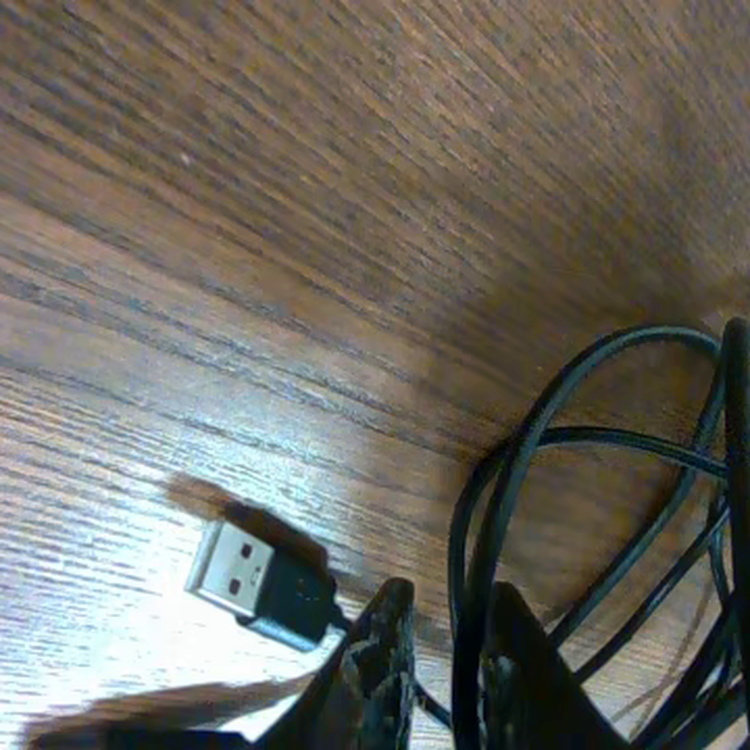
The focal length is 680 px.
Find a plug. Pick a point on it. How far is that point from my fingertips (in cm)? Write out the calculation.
Where the fingertips would meet: at (457, 615), depth ≈ 9.5 cm
Plug: at (251, 580), depth ≈ 11.6 cm
Ahead = object depth - fingertip depth = 11.6 - 9.5 = 2.1 cm
Right of the fingertips ≈ -3.6 cm
Down from the fingertips ≈ 0.1 cm
Total distance = √(ahead² + right² + down²) = √(2.1² + (-3.6)² + 0.1²) = 4.2 cm
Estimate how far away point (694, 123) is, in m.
0.118
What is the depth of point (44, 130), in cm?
7.8
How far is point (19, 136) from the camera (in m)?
0.077
